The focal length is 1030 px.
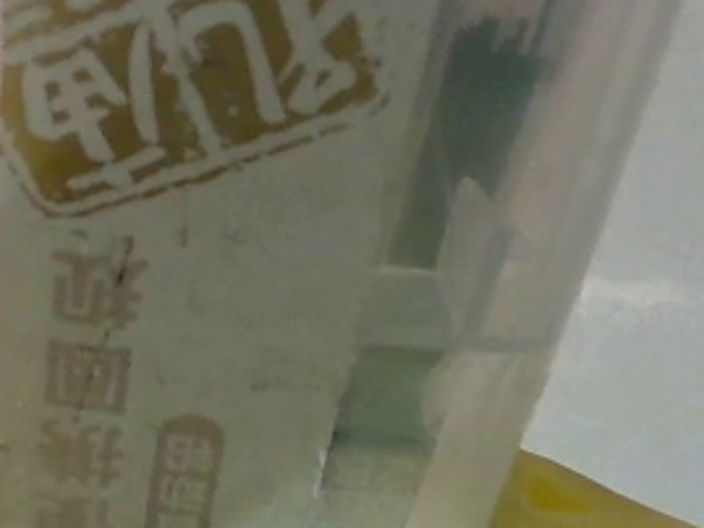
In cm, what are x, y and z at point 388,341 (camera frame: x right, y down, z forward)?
(0.2, 0.5, 7.5)

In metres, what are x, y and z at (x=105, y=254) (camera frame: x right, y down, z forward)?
(-0.017, -0.001, 0.068)

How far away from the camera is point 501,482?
0.279 feet

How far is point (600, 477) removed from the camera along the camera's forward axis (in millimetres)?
208

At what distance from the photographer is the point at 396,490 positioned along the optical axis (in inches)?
3.16

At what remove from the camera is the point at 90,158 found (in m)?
0.065

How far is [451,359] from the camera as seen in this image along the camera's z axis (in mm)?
78

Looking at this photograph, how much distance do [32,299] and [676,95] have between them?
0.446 feet

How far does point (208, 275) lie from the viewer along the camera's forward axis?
0.070 metres

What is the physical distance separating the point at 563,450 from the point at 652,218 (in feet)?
0.158

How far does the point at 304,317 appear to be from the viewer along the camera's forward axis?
0.237ft

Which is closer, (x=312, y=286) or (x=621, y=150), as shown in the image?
(x=312, y=286)

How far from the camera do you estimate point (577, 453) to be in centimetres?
20.6

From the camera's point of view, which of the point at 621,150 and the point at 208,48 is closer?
the point at 208,48

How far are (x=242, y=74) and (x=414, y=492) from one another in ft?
0.115
